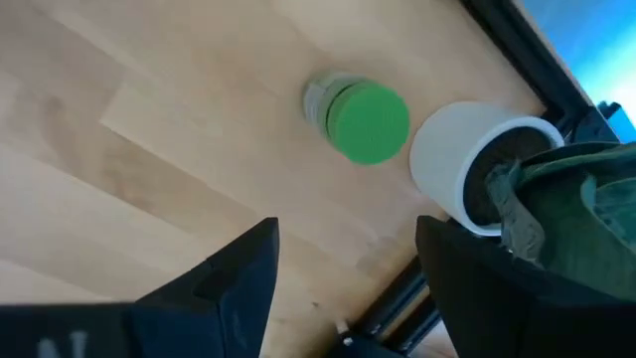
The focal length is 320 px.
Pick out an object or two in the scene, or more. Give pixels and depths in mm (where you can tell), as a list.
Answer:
- white plant pot (475,163)
- green bottle (359,117): 171 mm

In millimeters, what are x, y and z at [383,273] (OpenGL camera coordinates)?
(70, -95, -321)

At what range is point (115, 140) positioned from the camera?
0.765 ft

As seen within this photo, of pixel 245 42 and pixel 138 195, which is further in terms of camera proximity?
pixel 138 195

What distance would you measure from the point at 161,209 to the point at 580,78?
0.38m

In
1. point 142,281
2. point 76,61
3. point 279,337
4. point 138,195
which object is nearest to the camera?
point 76,61

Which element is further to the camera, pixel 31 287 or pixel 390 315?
pixel 390 315

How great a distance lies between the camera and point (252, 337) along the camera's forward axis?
3.17 inches

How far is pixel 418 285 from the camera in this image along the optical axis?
1.072 feet

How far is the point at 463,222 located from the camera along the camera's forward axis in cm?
23.5

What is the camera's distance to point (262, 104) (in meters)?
0.24

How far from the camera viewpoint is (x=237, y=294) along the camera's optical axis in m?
0.07

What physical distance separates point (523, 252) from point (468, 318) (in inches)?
4.95

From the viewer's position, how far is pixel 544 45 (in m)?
0.25

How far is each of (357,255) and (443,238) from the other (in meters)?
0.23

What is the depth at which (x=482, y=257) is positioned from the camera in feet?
0.23

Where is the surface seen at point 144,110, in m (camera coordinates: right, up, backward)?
(-0.121, 0.049, -0.229)

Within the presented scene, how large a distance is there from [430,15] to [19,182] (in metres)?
0.33
